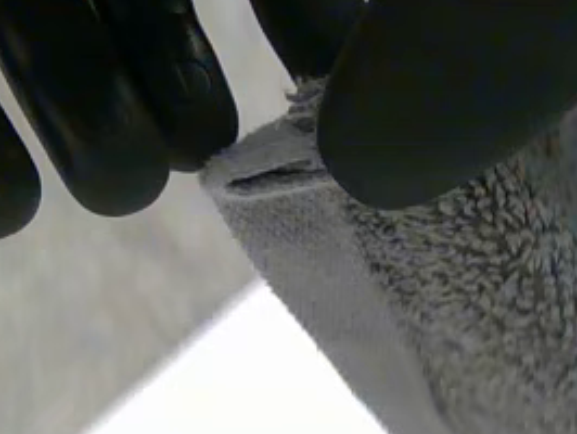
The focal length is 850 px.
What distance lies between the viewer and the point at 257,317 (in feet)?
2.415

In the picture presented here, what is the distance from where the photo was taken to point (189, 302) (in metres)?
0.777

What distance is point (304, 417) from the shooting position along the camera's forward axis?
56.0 cm

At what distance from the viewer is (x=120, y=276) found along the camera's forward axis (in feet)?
2.439

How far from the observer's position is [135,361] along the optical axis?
0.755 meters

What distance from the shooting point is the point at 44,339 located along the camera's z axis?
716mm

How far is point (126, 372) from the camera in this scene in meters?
0.753

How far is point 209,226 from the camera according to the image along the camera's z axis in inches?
30.69

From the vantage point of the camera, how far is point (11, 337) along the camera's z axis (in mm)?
702
